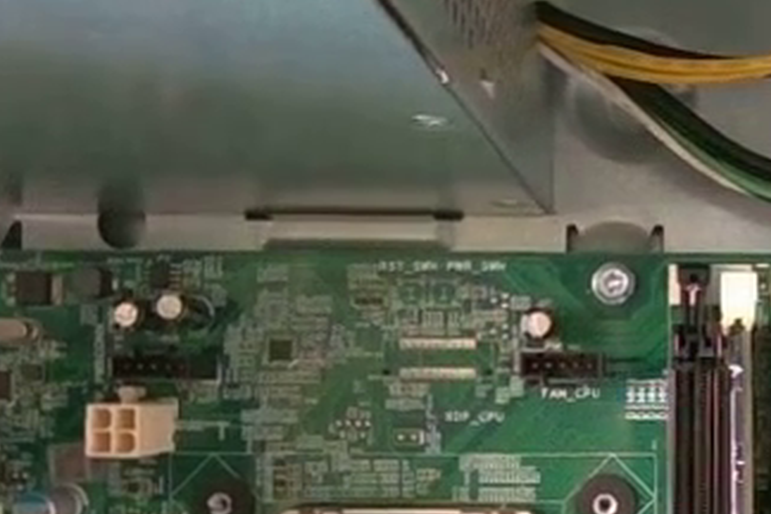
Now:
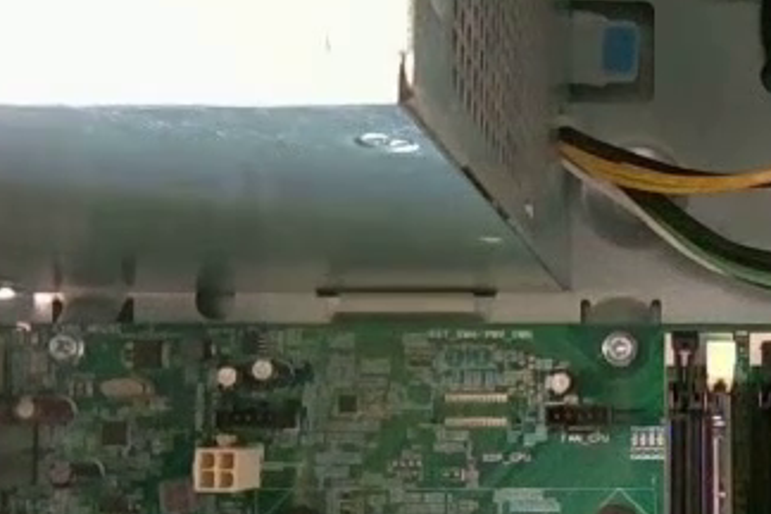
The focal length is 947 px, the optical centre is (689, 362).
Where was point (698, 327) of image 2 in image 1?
[709, 257]
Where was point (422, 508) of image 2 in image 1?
[372, 477]
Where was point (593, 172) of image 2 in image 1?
[579, 60]
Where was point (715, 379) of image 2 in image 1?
[730, 320]
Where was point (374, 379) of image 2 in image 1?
[313, 320]
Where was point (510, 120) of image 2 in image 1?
out of view
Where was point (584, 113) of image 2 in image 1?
out of view
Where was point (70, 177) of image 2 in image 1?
out of view
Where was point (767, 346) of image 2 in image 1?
out of view
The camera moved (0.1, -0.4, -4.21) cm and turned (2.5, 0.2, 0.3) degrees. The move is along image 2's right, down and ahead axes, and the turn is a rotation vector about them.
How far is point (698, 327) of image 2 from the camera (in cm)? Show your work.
In image 1: (709, 257)
Lens distortion: small
With the camera's turn undone = (709, 257) rotated by (-2.5, -0.2, -0.3) degrees = (705, 299)
Shift in y = 299 - 327 = -28 px
Pixels from centre = 299 - 362 = -63 px
Depth = (focal length × move down - pixels from centre × move ahead) / shift = (947 × (-0.4) - (-63) × (-4.21)) / (-28) = (-378.8 - 265.23) / (-28) = -644.03 / (-28) = 23.0 cm
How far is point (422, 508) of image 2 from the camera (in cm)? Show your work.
In image 1: (372, 477)
Lens distortion: small
With the camera's turn undone = (372, 477) rotated by (-2.5, -0.2, -0.3) degrees = (367, 521)
Shift in x = 367 - 422 = -55 px
Pixels from centre = 367 - 689 = -322 px
Depth = (focal length × move right - pixels from centre × move ahead) / shift = (947 × 0.1 - (-322) × (-4.21)) / (-55) = (94.7 - 1355.62) / (-55) = -1260.92 / (-55) = 22.9 cm
